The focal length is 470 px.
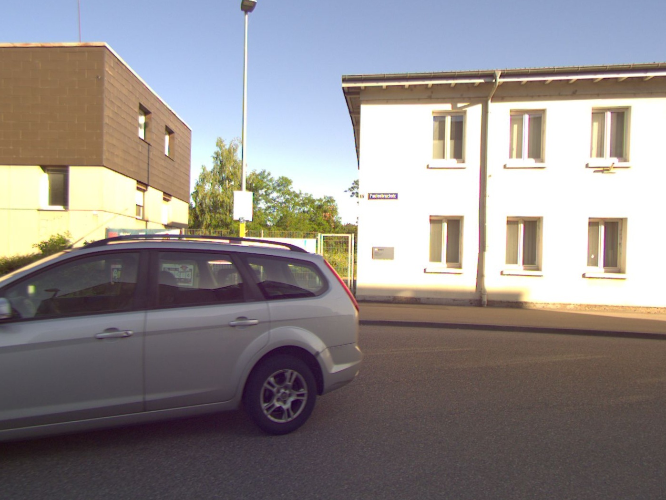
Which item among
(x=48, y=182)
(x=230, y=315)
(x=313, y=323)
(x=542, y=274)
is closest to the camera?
(x=230, y=315)

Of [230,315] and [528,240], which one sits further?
[528,240]

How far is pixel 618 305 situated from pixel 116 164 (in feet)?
52.3

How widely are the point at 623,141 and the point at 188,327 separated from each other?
47.1 ft

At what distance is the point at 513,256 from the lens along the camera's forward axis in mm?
14527

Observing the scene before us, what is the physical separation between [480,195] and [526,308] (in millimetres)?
3437

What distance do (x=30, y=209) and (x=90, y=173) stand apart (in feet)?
7.34

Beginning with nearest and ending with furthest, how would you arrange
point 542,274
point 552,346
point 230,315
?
point 230,315 < point 552,346 < point 542,274

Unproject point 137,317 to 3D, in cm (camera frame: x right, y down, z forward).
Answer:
(-141, 46, 326)

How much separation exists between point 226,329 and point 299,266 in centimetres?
84

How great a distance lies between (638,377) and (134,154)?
16352 mm

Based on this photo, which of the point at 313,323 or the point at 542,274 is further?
the point at 542,274

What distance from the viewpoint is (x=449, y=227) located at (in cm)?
1486

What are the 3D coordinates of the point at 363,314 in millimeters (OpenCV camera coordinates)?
(259, 541, 4130)

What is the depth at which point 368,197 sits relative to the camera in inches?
574

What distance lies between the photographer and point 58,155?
14.2m

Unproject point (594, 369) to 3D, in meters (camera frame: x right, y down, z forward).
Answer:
(3.55, 1.57, 6.66)

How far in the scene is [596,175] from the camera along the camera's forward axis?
1411 cm

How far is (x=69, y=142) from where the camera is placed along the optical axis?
14.2 metres

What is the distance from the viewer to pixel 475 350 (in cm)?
757

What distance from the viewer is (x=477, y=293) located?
14.3 metres

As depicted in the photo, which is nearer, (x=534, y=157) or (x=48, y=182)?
(x=534, y=157)

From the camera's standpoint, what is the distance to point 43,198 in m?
14.6
